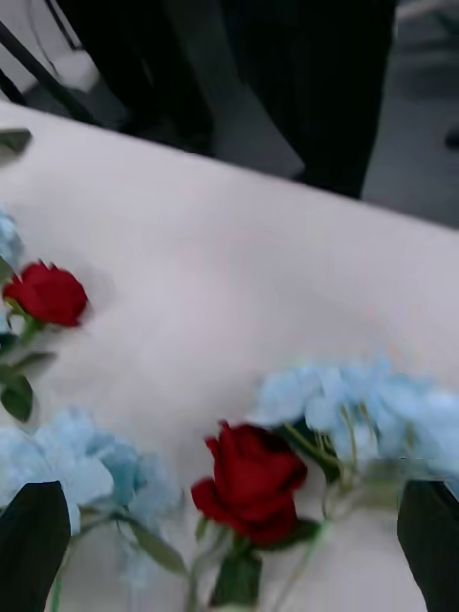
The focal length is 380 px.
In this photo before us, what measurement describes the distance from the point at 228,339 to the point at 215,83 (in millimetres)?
1834

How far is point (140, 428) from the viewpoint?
1.215 feet

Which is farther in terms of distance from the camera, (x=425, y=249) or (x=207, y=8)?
(x=207, y=8)

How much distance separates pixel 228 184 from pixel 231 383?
271mm

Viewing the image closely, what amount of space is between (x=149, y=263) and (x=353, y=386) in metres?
0.302

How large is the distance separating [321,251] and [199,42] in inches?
84.27

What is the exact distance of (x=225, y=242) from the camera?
0.454 m

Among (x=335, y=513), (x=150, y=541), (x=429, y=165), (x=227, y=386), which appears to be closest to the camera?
(x=150, y=541)

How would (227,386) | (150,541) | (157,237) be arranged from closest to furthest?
(150,541), (227,386), (157,237)

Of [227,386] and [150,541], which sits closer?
[150,541]

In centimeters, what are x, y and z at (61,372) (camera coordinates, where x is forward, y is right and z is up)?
(42.1, -18.3, -7.3)

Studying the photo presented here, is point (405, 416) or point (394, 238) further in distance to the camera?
point (394, 238)

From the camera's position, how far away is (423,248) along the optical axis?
1.278 feet

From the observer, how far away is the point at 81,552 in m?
0.330

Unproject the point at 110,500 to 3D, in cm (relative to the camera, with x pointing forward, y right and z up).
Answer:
(27.6, -8.5, -14.3)

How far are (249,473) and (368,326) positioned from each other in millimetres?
185

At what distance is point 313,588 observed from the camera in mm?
281

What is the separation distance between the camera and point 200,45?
2.013 m

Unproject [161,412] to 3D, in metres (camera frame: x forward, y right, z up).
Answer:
(0.373, -0.063, -0.105)

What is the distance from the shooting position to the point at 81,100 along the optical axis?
2001 mm

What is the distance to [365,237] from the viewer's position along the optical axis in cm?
41.1

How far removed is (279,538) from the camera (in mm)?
275

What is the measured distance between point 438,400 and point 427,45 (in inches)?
78.75
